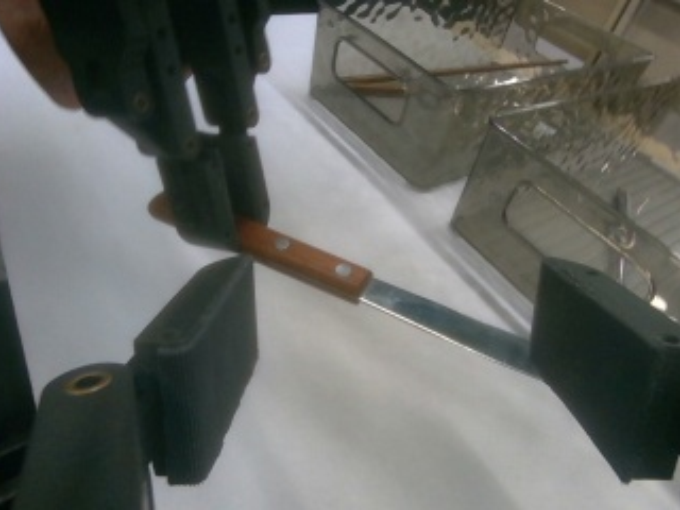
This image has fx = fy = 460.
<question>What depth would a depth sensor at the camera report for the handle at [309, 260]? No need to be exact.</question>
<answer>175 millimeters</answer>
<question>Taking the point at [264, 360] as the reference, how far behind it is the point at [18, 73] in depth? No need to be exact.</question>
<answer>126 millimeters</answer>
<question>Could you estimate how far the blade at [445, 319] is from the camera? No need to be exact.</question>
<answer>164 millimeters</answer>
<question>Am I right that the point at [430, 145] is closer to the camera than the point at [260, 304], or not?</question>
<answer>no</answer>
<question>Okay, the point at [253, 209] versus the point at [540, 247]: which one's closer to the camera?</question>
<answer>the point at [253, 209]</answer>
